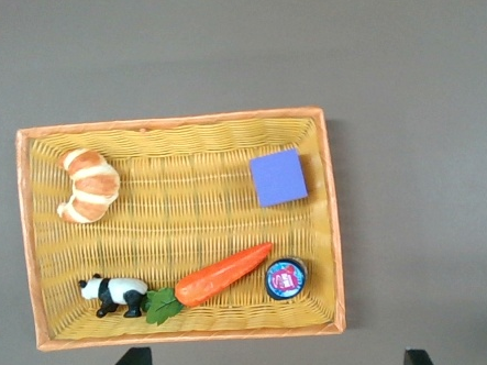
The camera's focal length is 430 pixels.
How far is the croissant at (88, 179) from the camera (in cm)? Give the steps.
Real size ≈ 9.4 cm
Edges: (87, 222), (90, 150)
Apparent size = √((90 − 87)² + (222 − 150)²) = 72 px
Depth = focal length × real size ÷ apparent size = 430 × 9.4 ÷ 72 = 56.1 cm
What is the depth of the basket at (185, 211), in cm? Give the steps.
Real size ≈ 39.5 cm
Edges: (25, 242), (336, 219)
Apparent size = √((336 − 25)² + (242 − 219)²) = 312 px
Depth = focal length × real size ÷ apparent size = 430 × 39.5 ÷ 312 = 54.4 cm
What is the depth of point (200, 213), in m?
0.588
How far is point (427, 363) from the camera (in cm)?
13.7
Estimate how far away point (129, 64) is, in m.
0.595
